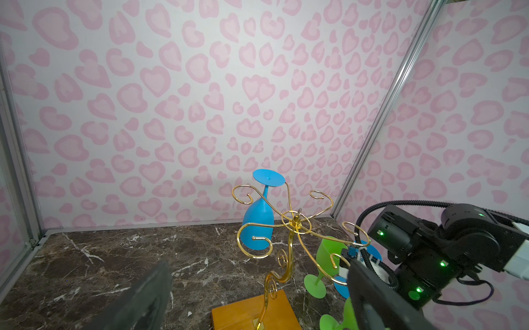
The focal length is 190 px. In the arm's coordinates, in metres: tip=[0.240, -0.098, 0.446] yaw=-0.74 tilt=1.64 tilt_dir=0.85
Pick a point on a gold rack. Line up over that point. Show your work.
Gold rack: pixel (298, 218)
Spot straight below the gripper: below the image
Offset right in the image ~ 0.112 m
Offset up in the image ~ 0.212 m
Image right, in the arm's axes = (cos(yaw), sin(yaw)) = (cos(-0.74), sin(-0.74)) = (0.738, -0.674)
Image up, in the arm's axes = (-sin(yaw), cos(yaw)) = (0.674, 0.738)
Move = offset right * image right + offset up * image up = 0.112 * (0.738, -0.674) + 0.212 * (0.674, 0.738) = (0.226, 0.081) m
Goal = tip + move = (0.240, -0.098) + (0.226, 0.081) = (0.466, -0.017) m
Distance to move = sqrt(0.226**2 + 0.081**2) = 0.240 m
Lined up already (within 0.02 m)? 0.240 >= 0.02, so no
